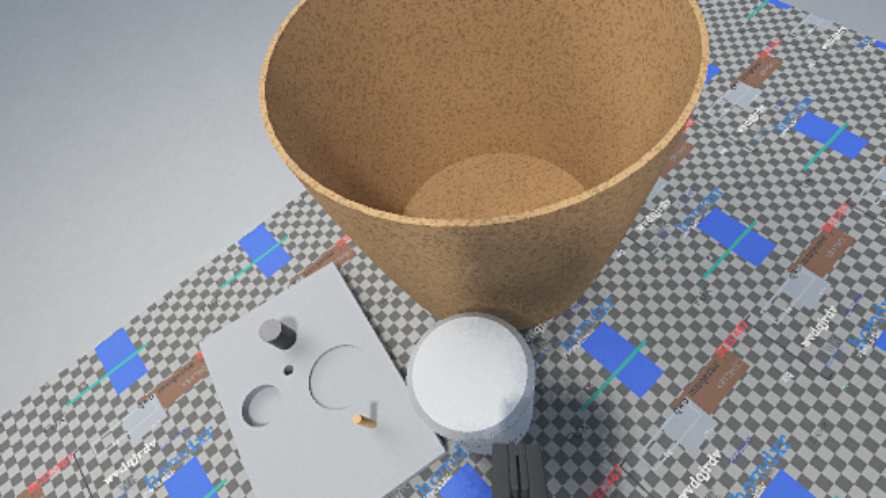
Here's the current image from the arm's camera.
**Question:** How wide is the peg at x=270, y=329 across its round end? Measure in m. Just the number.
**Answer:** 0.02

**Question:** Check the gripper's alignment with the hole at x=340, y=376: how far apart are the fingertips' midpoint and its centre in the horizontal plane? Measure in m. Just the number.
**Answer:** 0.15

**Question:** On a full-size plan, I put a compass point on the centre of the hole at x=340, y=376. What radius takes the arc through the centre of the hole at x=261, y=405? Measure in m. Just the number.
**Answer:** 0.06

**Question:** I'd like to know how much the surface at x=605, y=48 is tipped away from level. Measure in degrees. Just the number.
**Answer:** 86

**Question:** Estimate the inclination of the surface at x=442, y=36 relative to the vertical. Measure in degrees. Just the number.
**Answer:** 4

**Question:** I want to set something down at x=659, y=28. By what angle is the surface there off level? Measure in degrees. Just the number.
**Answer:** 88

